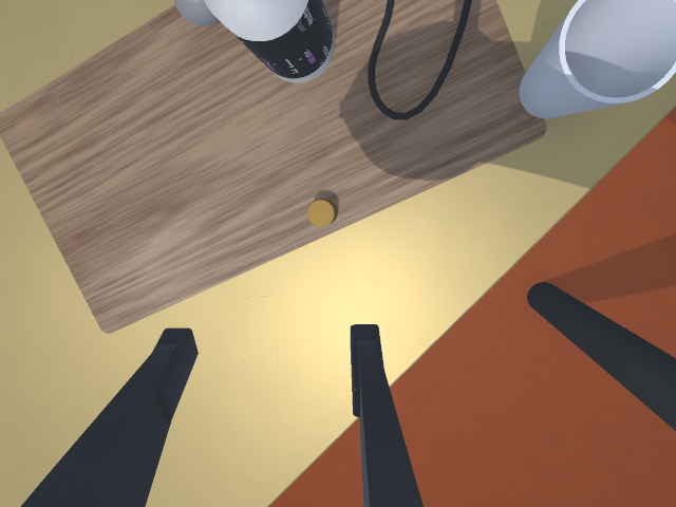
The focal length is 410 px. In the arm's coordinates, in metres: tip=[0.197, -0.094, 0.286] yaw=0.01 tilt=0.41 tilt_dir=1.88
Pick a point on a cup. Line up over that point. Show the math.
Cup: at (602, 57)
Where the gripper would land: (356, 238)
Error right in the picture ≈ 0.178 m
Error up in the picture ≈ 0.129 m
Picture right, in the arm's axes = (cos(yaw), sin(yaw)) = (cos(0.01), sin(0.01)) = (1.000, 0.010)
Picture up, in the arm's axes = (-sin(yaw), cos(yaw)) = (-0.010, 1.000)
Move = error right · picture right + error up · picture up = 0.178 · (1.000, 0.010) + 0.129 · (-0.010, 1.000) = (0.177, 0.131) m
Target = tip + move = (0.197, -0.094) + (0.177, 0.131) = (0.374, 0.037) m
Length of the move = √(0.177² + 0.131²) = 0.220 m
Lined up to begin with (within 0.02 m)? 0.220 ≥ 0.02, so no
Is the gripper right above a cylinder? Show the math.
Cylinder: at (322, 212)
Where the gripper would land: (356, 238)
Error right in the picture ≈ -0.026 m
Error up in the picture ≈ 0.024 m
Picture right, in the arm's axes = (cos(yaw), sin(yaw)) = (cos(0.01), sin(0.01)) = (1.000, 0.010)
Picture up, in the arm's axes = (-sin(yaw), cos(yaw)) = (-0.010, 1.000)
Move = error right · picture right + error up · picture up = -0.026 · (1.000, 0.010) + 0.024 · (-0.010, 1.000) = (-0.026, 0.024) m
Target = tip + move = (0.197, -0.094) + (-0.026, 0.024) = (0.171, -0.070) m
Length of the move = √((-0.026)² + 0.024²) = 0.035 m
Lined up (within 0.02 m)? 0.035 ≥ 0.02, so no
